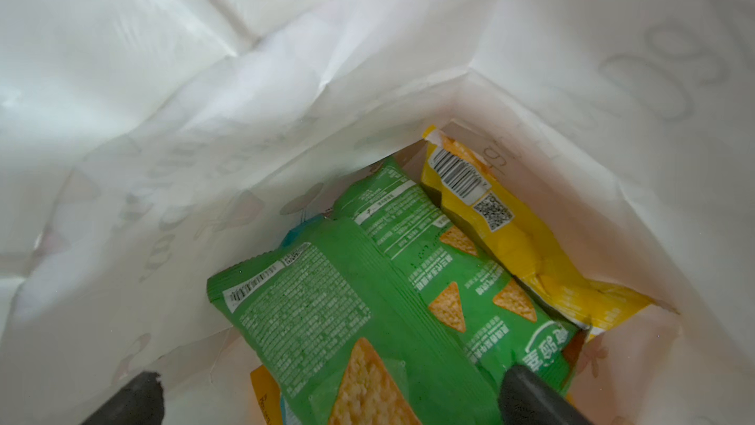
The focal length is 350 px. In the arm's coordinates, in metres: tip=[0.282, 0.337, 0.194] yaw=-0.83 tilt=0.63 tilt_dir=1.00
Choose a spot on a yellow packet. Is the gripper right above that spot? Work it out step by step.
Yellow packet: pixel (528, 251)
Where the gripper would land: (353, 327)
Gap right in the picture ≈ 0.080 m
Gap up in the picture ≈ 0.030 m
Picture right, in the arm's axes = (cos(yaw), sin(yaw)) = (cos(-0.83), sin(-0.83)) = (0.675, -0.738)
Picture up, in the arm's axes = (-sin(yaw), cos(yaw)) = (0.738, 0.675)
Move = gap right × picture right + gap up × picture up = 0.080 × (0.675, -0.738) + 0.030 × (0.738, 0.675) = (0.076, -0.039) m
Goal = tip + move = (0.282, 0.337) + (0.076, -0.039) = (0.358, 0.298) m
Length of the move = √(0.076² + (-0.039)²) = 0.085 m
Lined up (within 0.02 m)? 0.085 ≥ 0.02, so no
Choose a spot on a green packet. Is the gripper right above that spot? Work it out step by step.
Green packet: pixel (332, 322)
Where the gripper would land: (353, 327)
Gap right in the picture ≈ -0.009 m
Gap up in the picture ≈ 0.002 m
Picture right, in the arm's axes = (cos(yaw), sin(yaw)) = (cos(-0.83), sin(-0.83)) = (0.675, -0.738)
Picture up, in the arm's axes = (-sin(yaw), cos(yaw)) = (0.738, 0.675)
Move = gap right × picture right + gap up × picture up = -0.009 × (0.675, -0.738) + 0.002 × (0.738, 0.675) = (-0.005, 0.008) m
Goal = tip + move = (0.282, 0.337) + (-0.005, 0.008) = (0.277, 0.345) m
Length of the move = √((-0.005)² + 0.008²) = 0.009 m
Lined up (within 0.02 m)? 0.009 < 0.02, so yes
